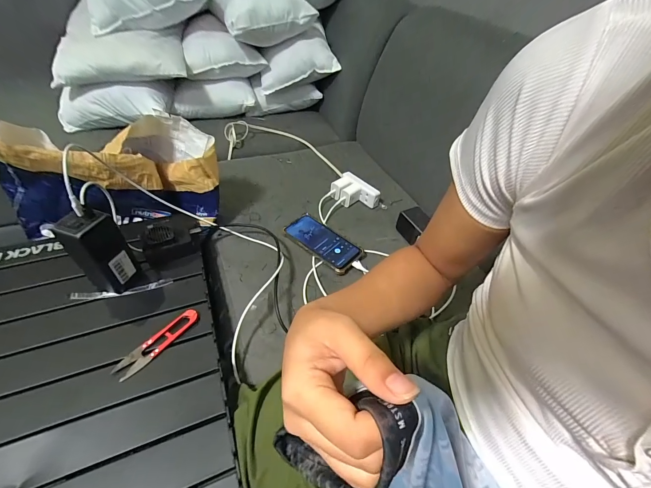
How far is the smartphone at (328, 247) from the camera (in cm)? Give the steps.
Edges: (291, 222), (351, 266)
Real span across the view ≈ 15.2 cm
Apparent span = √((351 - 291)² + (266 - 222)²) = 74 px
Focal length ≈ 310 px
Distance from the camera = focal length · real span / apparent span = 310 · 15.2 / 74 = 63.7 cm
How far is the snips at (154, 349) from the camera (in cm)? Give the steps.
Edges: (113, 373), (195, 309)
Real span across the view ≈ 14.5 cm
Apparent span = √((195 - 113)² + (373 - 309)²) = 104 px
Distance from the camera = focal length · real span / apparent span = 310 · 14.5 / 104 = 43.2 cm
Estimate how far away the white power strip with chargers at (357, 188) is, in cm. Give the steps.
Edges: (334, 181), (375, 207)
Real span across the view ≈ 11.8 cm
Apparent span = √((375 - 334)² + (207 - 181)²) = 49 px
Distance from the camera = focal length · real span / apparent span = 310 · 11.8 / 49 = 74.7 cm
